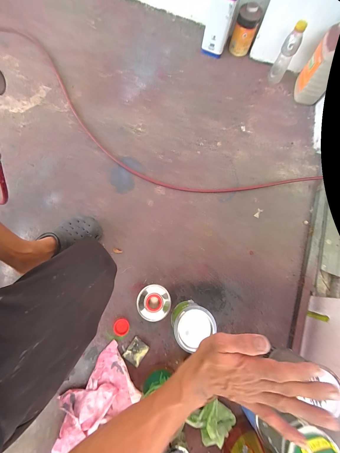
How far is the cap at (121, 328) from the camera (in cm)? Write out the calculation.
Opposite edges: (121, 317), (121, 336)
True size ~ 6.0 cm
Size in the image = 336 - 317 = 19 px
Focal length ~ 190 px
Distance = focal length * true size / size in the image = 190 * 6.0 / 19 = 60.0 cm
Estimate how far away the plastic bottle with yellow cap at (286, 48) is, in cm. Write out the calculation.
Opposite edges: (303, 20), (272, 83)
True size ~ 32.2 cm
Size in the image = sqrt((303 - 272)**2 + (83 - 20)**2) = 70 px
Distance = focal length * true size / size in the image = 190 * 32.2 / 70 = 87.4 cm
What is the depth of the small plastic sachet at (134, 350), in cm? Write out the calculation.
Opposite edges: (143, 341), (128, 362)
True size ~ 7.7 cm
Size in the image = sqrt((143 - 128)**2 + (362 - 341)**2) = 26 px
Distance = focal length * true size / size in the image = 190 * 7.7 / 26 = 56.3 cm
